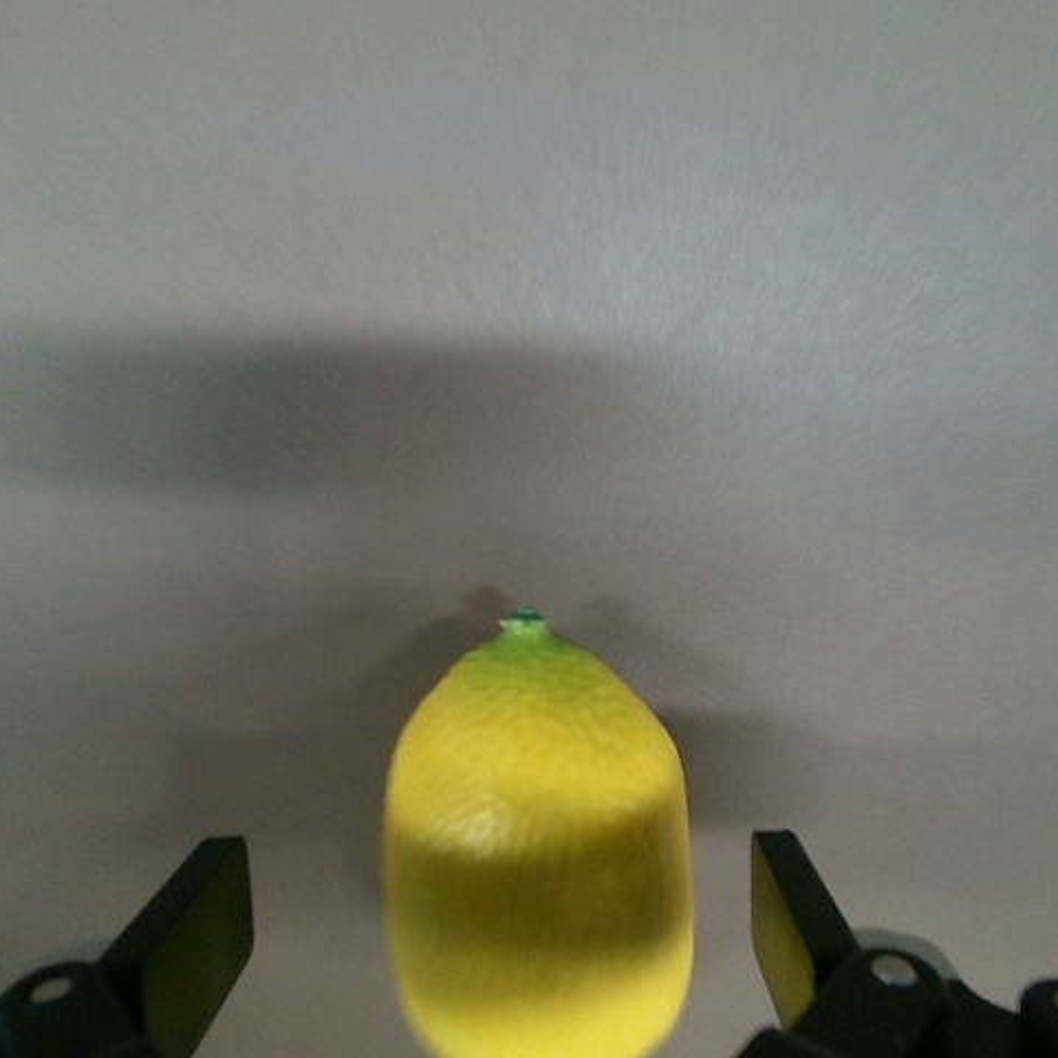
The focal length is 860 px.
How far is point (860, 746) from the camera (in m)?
0.19
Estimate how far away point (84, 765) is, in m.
0.20
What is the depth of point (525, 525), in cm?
18.3
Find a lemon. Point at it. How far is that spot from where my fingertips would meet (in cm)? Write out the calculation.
Where the fingertips would meet: at (502, 843), depth ≈ 16.4 cm
Lemon: at (536, 827), depth ≈ 13.5 cm
Ahead = object depth - fingertip depth = 13.5 - 16.4 = -2.9 cm
Right of the fingertips ≈ 0.7 cm
Down from the fingertips ≈ -1.3 cm
Straight-line distance = √(ahead² + right² + down²) = √((-2.9)² + 0.7² + (-1.3)²) = 3.3 cm
